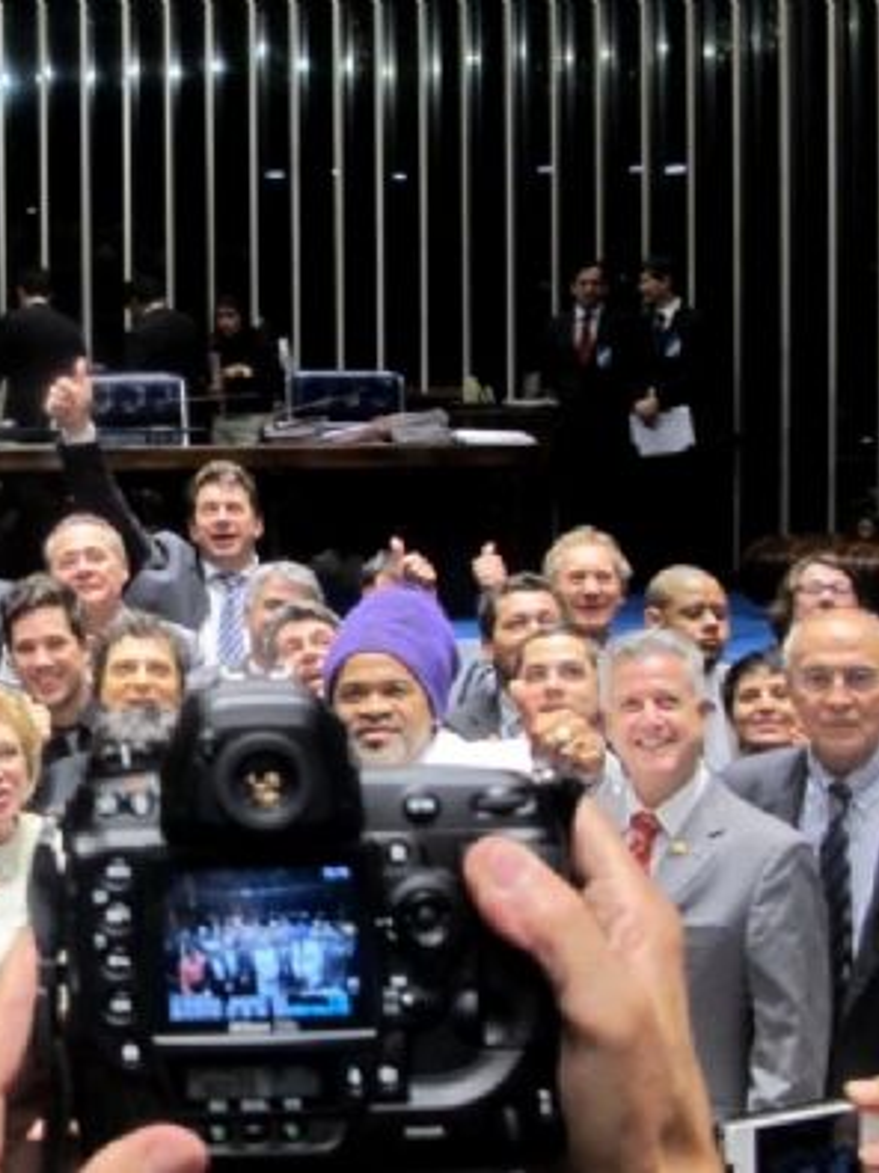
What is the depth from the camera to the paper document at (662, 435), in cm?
1157.8
